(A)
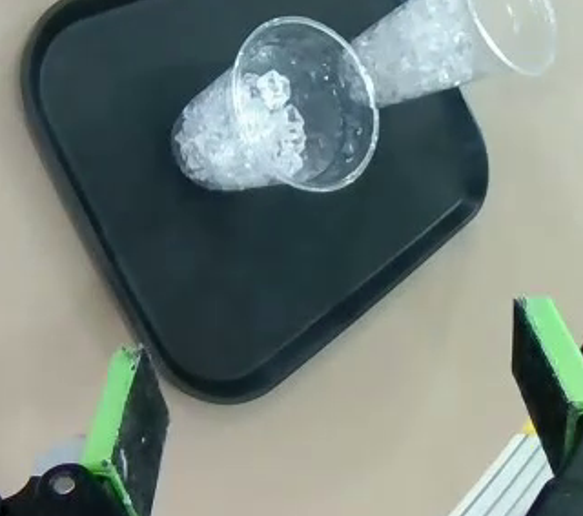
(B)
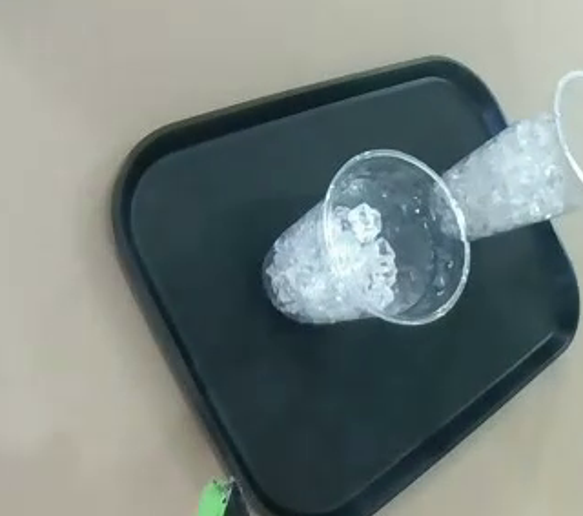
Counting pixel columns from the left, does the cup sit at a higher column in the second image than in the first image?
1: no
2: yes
2
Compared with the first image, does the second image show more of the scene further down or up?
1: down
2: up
2
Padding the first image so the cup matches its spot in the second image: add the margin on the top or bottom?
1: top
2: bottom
1
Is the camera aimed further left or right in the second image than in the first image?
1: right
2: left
2
